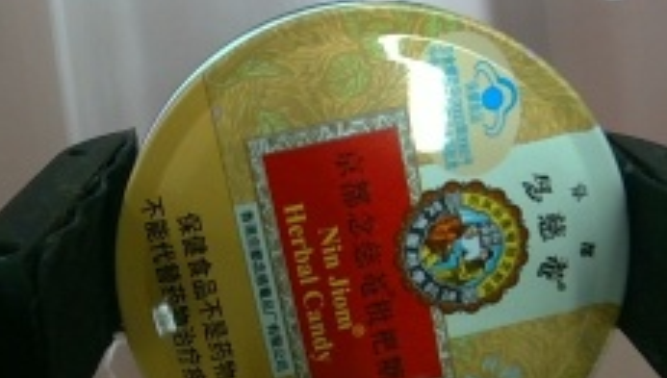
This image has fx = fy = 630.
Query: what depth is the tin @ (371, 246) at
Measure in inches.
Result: I'd say 3.1 inches.
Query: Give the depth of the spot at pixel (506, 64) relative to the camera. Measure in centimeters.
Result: 7.6 centimeters from the camera.
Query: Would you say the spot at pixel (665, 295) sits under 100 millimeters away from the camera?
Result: yep
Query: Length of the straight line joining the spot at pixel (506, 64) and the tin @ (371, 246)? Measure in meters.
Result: My estimate is 0.028 meters.
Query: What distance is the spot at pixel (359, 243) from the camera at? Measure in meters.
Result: 0.079 meters from the camera.
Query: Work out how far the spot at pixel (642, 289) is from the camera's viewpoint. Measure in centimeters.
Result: Estimated at 8.4 centimeters.
